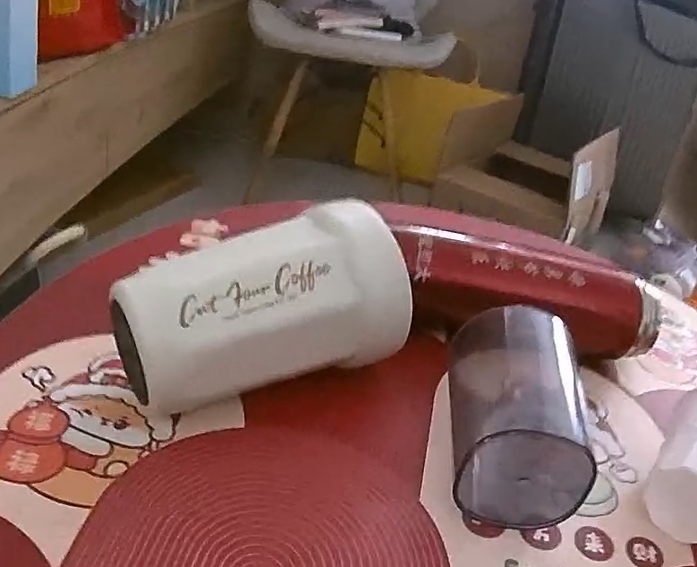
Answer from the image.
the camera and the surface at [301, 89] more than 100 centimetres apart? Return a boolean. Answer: true
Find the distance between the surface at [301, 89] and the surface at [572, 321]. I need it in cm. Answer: 142.4 centimetres
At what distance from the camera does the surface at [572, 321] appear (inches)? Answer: 15.3 inches
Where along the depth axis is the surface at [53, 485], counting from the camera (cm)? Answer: 26.8 centimetres
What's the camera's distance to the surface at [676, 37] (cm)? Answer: 144.2 centimetres
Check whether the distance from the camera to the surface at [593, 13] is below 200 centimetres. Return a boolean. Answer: true
